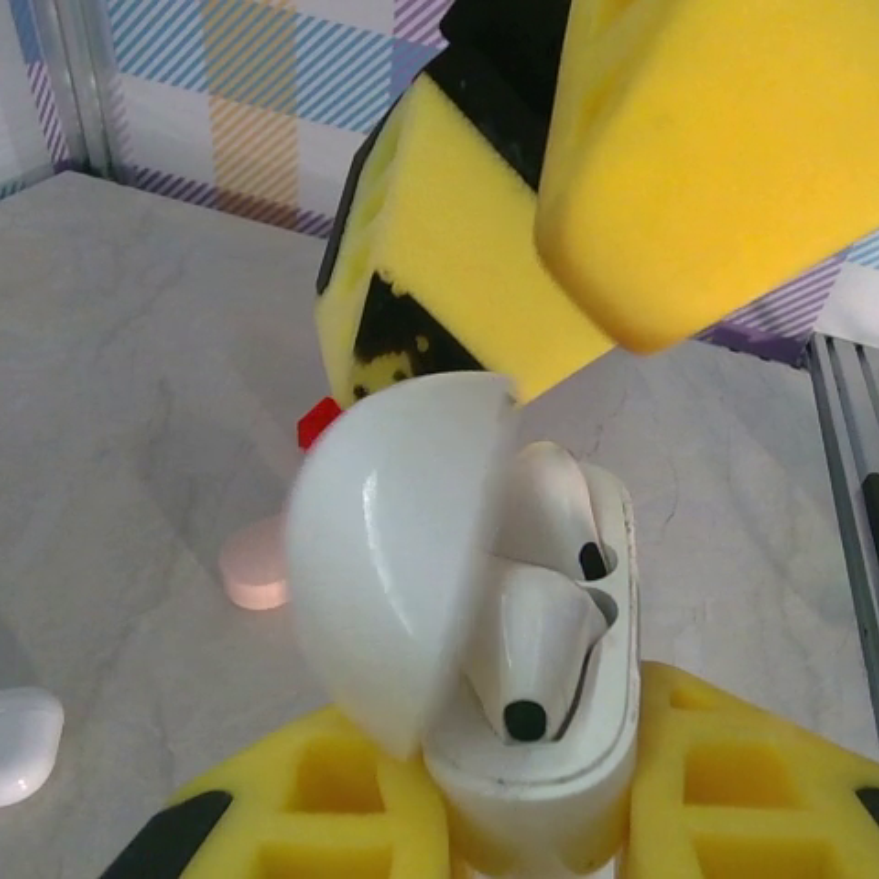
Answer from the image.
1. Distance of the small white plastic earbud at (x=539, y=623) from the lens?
Approx. 6.2 centimetres.
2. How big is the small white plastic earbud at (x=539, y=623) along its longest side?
Approx. 1.5 centimetres.
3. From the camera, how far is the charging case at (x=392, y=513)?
Approx. 5.7 centimetres.
